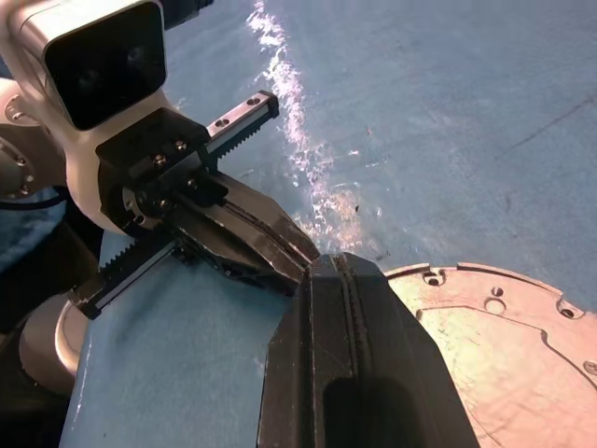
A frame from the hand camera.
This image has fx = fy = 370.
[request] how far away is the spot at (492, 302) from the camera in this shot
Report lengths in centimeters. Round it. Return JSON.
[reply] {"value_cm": 13}
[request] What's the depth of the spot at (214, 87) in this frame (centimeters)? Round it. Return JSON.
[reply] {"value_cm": 29}
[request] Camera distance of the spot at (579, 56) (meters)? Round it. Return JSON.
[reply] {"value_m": 0.21}
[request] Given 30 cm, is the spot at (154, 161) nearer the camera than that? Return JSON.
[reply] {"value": true}
